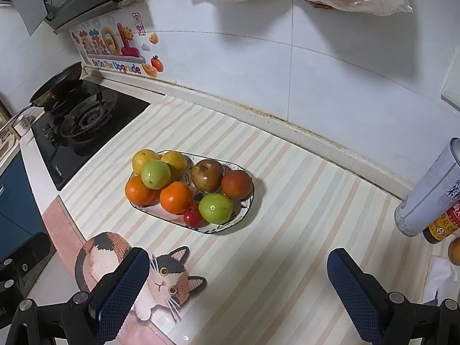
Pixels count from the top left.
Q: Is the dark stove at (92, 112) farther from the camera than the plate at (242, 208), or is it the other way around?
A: The dark stove lies farther out.
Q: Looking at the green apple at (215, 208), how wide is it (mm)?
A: Looks like 58 mm.
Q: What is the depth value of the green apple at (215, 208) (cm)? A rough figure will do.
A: The camera is 37 cm from the green apple at (215, 208).
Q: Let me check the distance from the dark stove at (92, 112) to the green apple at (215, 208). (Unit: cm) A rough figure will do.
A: My estimate is 63 cm.
